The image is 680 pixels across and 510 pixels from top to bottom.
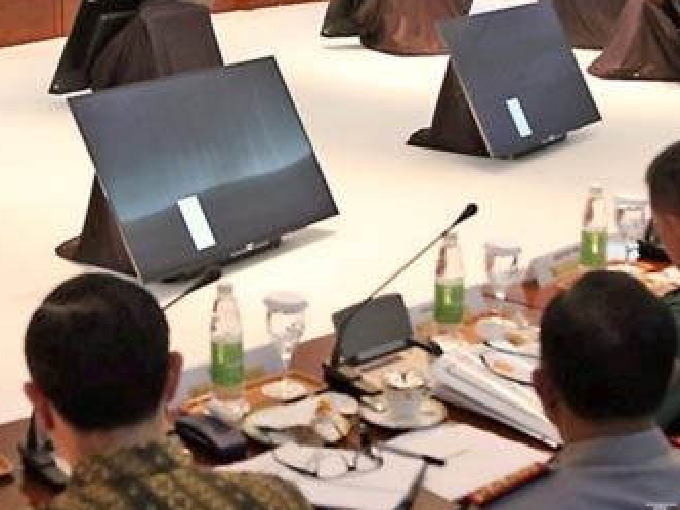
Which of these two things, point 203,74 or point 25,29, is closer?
point 203,74

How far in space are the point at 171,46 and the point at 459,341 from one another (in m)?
5.47

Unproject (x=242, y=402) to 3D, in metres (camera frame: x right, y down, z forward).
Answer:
(-0.19, 0.28, 3.10)

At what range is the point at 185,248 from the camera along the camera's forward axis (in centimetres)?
557

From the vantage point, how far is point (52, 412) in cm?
206

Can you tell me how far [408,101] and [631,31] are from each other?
161cm

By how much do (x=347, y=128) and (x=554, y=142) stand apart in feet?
3.64

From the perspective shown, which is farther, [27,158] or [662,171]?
[27,158]

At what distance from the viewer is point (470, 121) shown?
773 cm

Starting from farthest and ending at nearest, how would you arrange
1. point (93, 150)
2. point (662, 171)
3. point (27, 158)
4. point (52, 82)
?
point (52, 82), point (27, 158), point (93, 150), point (662, 171)

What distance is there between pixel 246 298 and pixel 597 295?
139 inches

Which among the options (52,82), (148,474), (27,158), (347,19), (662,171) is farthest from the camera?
(347,19)

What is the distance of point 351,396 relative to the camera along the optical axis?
3148mm

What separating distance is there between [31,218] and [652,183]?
4157 mm

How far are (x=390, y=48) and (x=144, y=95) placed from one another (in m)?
5.35

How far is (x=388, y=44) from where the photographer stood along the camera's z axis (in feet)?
34.8

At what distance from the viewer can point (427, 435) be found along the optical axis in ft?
9.68

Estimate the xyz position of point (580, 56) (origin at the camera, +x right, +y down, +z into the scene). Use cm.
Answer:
(161, -133, 1062)

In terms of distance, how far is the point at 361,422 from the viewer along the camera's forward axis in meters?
3.00

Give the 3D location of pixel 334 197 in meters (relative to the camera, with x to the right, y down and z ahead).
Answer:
(-0.02, -0.25, 6.91)

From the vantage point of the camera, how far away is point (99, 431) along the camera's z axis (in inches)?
80.5

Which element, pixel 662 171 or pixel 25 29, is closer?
pixel 662 171

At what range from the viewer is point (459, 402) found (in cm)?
311
